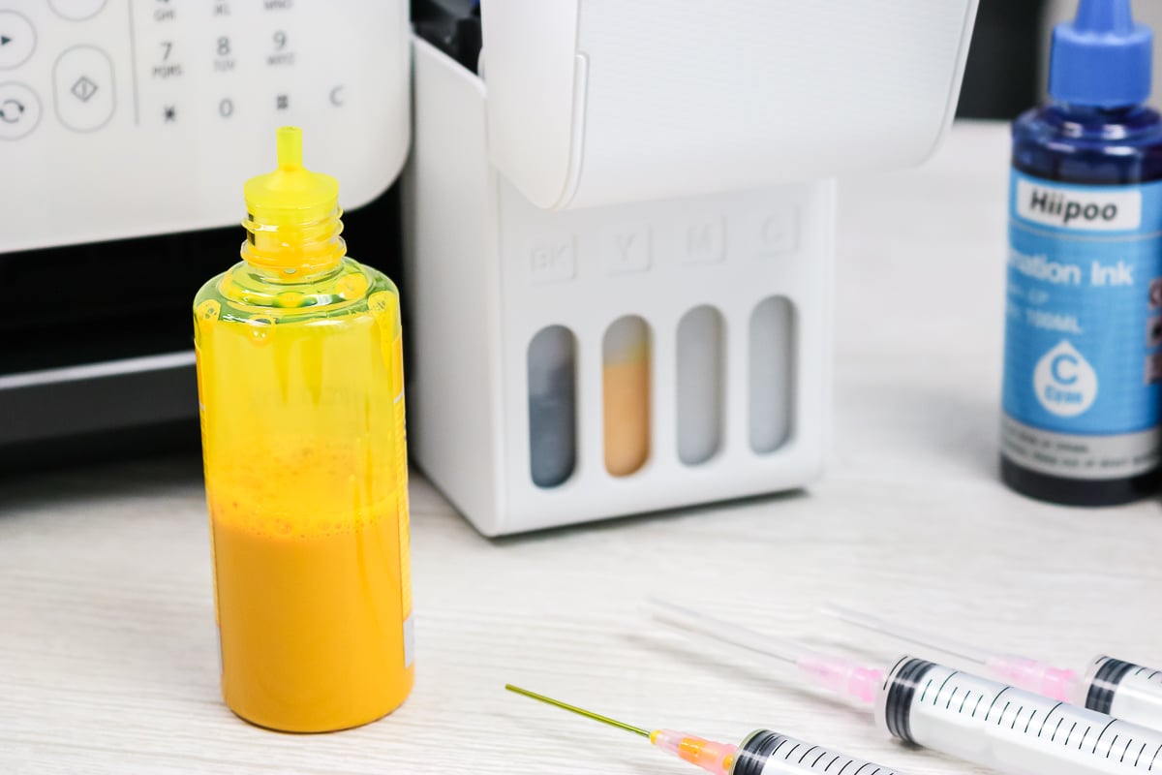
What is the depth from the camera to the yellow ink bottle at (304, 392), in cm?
80.9
